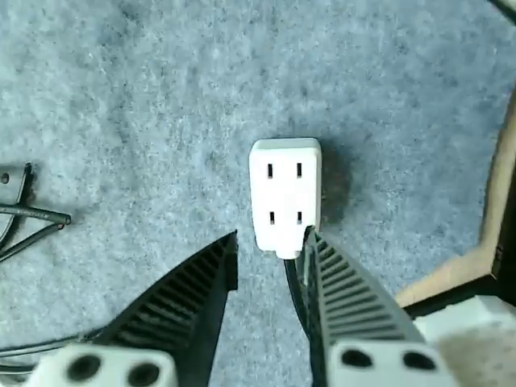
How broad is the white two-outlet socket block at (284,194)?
Close to 2.9 centimeters.

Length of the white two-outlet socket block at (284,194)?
Around 5.4 centimeters, longest side.

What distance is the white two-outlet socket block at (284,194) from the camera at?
That's 14.9 centimeters.

